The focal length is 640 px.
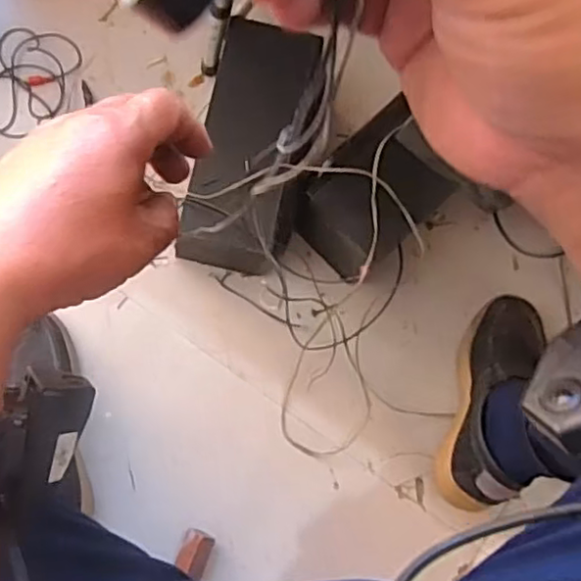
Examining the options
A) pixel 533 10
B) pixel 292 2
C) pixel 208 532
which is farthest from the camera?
pixel 208 532

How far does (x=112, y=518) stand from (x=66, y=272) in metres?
0.591

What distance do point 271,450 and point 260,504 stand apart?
2.62 inches

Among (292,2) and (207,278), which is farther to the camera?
(207,278)

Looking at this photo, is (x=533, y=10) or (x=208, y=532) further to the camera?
(x=208, y=532)

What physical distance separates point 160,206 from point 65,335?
20.53 inches

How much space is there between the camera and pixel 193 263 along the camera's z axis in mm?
821

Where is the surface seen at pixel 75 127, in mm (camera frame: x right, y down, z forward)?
(-94, -71, 264)

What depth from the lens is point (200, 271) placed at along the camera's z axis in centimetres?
82.1

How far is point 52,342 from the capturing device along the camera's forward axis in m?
0.730

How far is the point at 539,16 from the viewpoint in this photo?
152 mm

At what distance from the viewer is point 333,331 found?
0.798 m

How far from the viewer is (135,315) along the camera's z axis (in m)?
0.799

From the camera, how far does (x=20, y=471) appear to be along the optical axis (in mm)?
260

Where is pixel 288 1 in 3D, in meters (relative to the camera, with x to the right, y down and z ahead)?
(-0.002, -0.082, 0.184)

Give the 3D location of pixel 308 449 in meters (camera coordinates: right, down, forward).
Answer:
(0.014, 0.198, 0.815)

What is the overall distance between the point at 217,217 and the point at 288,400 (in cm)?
25.4

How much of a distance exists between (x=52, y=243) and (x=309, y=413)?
61.7cm

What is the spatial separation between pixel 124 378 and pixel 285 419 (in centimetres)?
20.9

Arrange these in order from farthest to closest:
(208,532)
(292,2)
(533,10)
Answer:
(208,532) > (292,2) > (533,10)

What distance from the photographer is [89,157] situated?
0.255m

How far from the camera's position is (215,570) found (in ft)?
2.507
